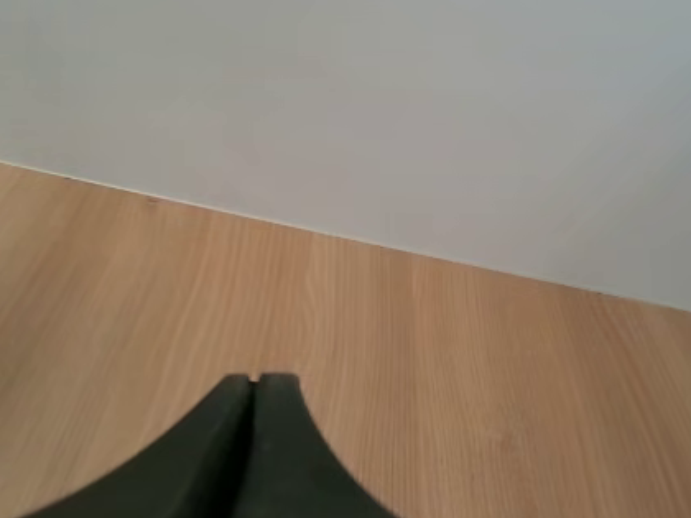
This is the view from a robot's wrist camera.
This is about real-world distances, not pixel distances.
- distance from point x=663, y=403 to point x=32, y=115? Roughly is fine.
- About 51 centimetres.
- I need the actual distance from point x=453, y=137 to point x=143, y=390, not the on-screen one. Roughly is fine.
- About 27 centimetres.
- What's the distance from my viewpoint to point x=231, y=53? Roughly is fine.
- About 43 centimetres.
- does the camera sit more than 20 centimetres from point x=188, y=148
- Yep.
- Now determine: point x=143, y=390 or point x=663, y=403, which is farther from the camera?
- Point x=663, y=403.
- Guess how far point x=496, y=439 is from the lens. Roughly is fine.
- About 41 centimetres.
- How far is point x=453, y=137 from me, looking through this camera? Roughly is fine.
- About 46 centimetres.
